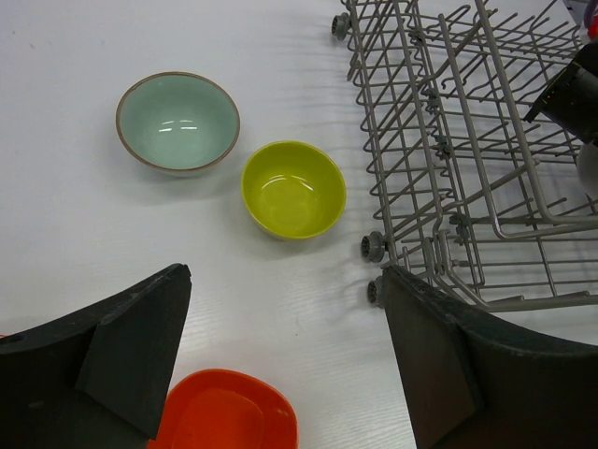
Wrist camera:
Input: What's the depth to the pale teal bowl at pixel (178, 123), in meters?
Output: 0.406
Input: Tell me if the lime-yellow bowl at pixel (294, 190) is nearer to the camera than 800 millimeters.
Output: yes
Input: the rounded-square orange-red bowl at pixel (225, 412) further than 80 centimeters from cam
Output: no
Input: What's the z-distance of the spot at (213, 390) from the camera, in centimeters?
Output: 34.4
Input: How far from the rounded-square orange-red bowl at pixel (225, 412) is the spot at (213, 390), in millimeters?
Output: 23
